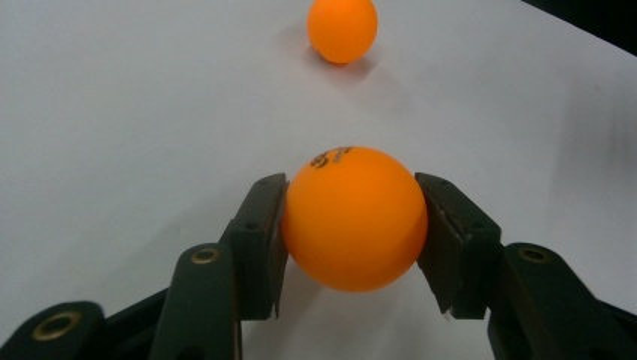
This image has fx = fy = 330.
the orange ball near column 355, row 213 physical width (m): 0.034
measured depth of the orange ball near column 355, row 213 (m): 0.065
